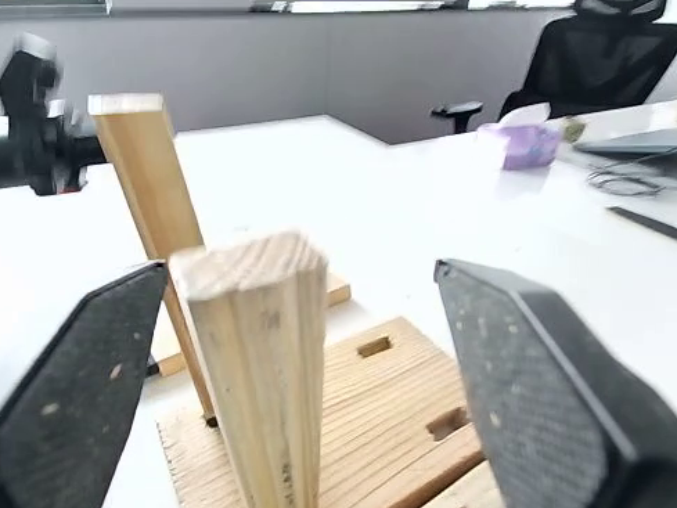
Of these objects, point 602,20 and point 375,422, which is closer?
point 375,422

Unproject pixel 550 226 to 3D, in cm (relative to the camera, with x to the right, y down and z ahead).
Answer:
(29.8, -3.9, 61.5)

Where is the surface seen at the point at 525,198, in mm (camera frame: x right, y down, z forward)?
(300, -89, 696)

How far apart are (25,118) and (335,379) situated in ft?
0.96

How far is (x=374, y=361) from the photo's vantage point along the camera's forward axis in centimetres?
35.4

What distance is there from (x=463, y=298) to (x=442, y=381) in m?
0.27

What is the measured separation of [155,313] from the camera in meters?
0.10

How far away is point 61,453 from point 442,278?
0.267 ft

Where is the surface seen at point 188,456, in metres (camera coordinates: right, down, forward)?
(-0.099, 0.134, 0.276)

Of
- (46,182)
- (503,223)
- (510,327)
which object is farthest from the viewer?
(503,223)

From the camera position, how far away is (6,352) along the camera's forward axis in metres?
0.06

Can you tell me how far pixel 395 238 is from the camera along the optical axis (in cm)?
57.3

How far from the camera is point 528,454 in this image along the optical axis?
0.07m

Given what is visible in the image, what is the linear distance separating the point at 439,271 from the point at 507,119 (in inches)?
31.42

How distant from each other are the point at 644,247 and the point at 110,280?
0.66 m

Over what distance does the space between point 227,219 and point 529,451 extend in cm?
57.4

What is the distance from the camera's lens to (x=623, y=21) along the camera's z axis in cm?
151.9

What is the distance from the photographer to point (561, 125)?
3.073 ft

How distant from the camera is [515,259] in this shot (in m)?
0.54

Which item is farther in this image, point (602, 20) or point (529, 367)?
point (602, 20)

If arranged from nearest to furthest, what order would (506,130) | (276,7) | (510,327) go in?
(510,327) < (506,130) < (276,7)

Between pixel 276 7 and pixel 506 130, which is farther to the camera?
pixel 276 7

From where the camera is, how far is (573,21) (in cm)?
161.2
